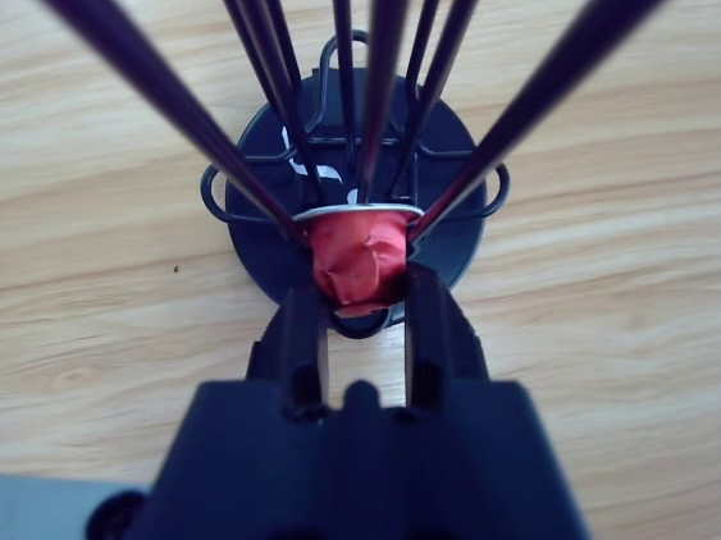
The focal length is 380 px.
Query: Tell me if the point at [0, 195] is nearer to the camera than 10 cm. True or false?
Result: false
Query: Tell me if the point at [687, 164] is nearer to the camera than 10 cm. True or false?
Result: false
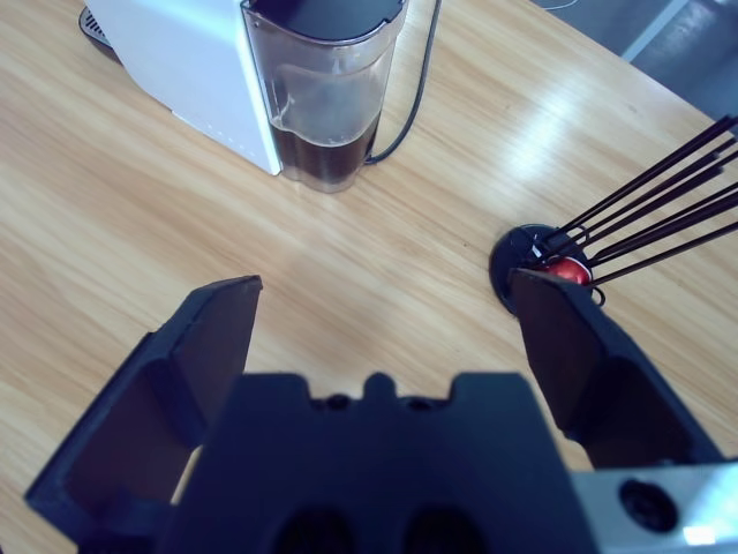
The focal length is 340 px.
Query: Tell me if the point at [281, 192] is nearer to the camera than 27 cm. True or false?
Result: false
Query: Tell me if the point at [284, 358] is nearer to the camera than 70 cm. True or false?
Result: true
